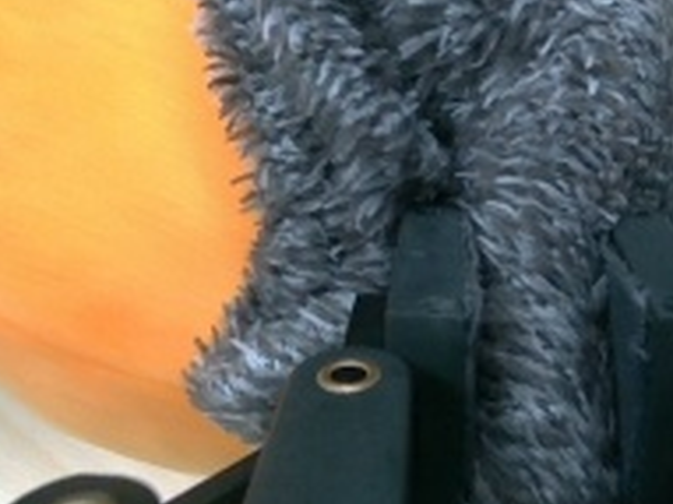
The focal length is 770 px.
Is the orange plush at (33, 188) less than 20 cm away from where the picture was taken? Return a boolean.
true
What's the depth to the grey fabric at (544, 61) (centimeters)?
9.2 cm
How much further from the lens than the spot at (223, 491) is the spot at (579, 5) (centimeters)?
2.5 cm
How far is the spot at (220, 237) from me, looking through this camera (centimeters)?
10.4 cm
